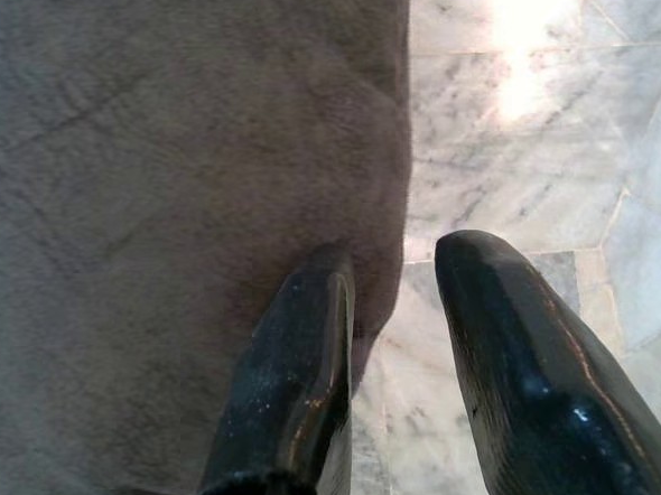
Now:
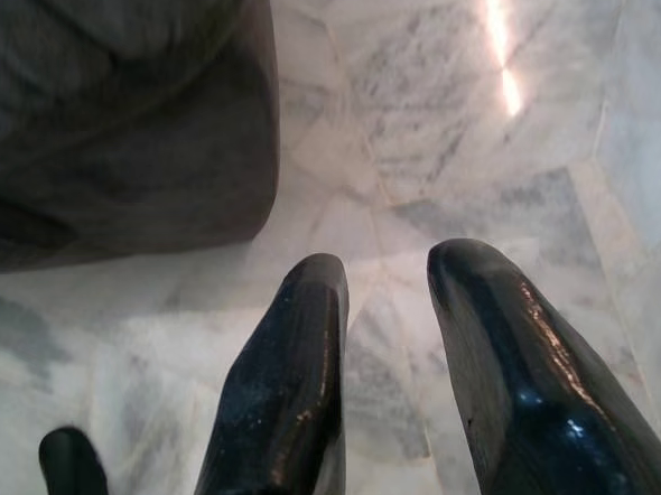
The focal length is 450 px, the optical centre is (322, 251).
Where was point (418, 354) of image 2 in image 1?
[396, 417]
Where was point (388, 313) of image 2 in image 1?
[374, 372]
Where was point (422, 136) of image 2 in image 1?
[440, 195]
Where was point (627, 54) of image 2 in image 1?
[657, 143]
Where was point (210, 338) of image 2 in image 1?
hidden
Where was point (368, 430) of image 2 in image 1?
hidden
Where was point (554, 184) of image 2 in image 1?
[557, 266]
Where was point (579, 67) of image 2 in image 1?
[608, 149]
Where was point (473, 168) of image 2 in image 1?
hidden
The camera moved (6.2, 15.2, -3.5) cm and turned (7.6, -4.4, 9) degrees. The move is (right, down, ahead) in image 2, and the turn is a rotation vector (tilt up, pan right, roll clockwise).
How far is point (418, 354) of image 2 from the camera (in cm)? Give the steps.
Same point in image 1: (396, 417)
Lens distortion: small
Without the rotation = (396, 417) rotated by (-7.6, 4.4, -9) degrees = (470, 474)
Disparity in y = 474 - 354 = 120 px
Pixels from centre = 474 - 251 = 223 px
Depth = (focal length × move down - pixels from centre × move ahead) / disparity = (450 × 15.2 - 223 × (-3.5)) / 120 = (6840 - (-780.5)) / 120 = 7620.5 / 120 = 63.5 cm
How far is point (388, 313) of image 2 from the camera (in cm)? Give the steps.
Same point in image 1: (374, 372)
Lens distortion: small
Without the rotation = (374, 372) rotated by (-7.6, 4.4, -9) degrees = (437, 428)
Disparity in y = 428 - 313 = 115 px
Pixels from centre = 428 - 251 = 177 px
Depth = (focal length × move down - pixels from centre × move ahead) / disparity = (450 × 15.2 - 177 × (-3.5)) / 115 = (6840 - (-619.5)) / 115 = 7459.5 / 115 = 64.9 cm
